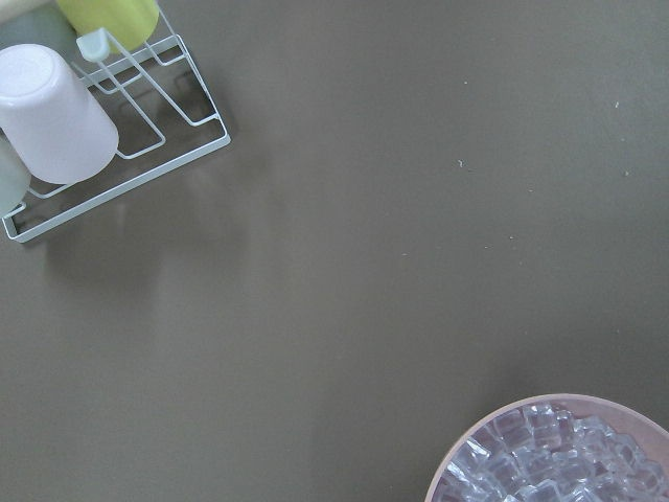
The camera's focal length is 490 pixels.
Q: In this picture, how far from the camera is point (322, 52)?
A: 50.0 centimeters
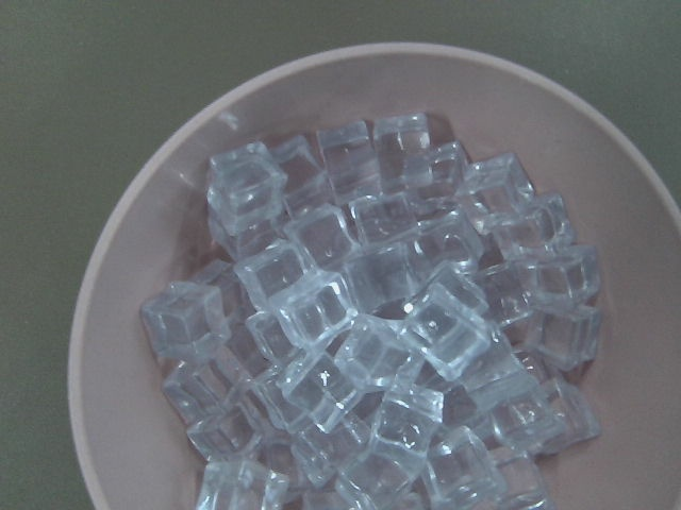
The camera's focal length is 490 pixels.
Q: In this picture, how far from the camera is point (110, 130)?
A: 23.8 centimeters
